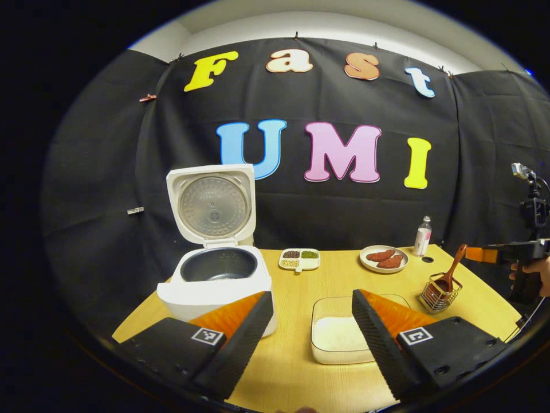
From the lens, the spot at pixel <281, 87> is about twenty-eight inches away.
The spot at pixel <168, 121> has a depth from the camera of thirty inches.
A string stretched from the spot at pixel <238, 188> to the spot at pixel <298, 124> would measure nineteen inches.
Of the spot at pixel <298, 124> and the spot at pixel <158, 242>, the one with the larger depth is the spot at pixel <158, 242>.
Straight-line distance, the spot at pixel <344, 225> to the spot at pixel <168, 121>: forty-three inches.
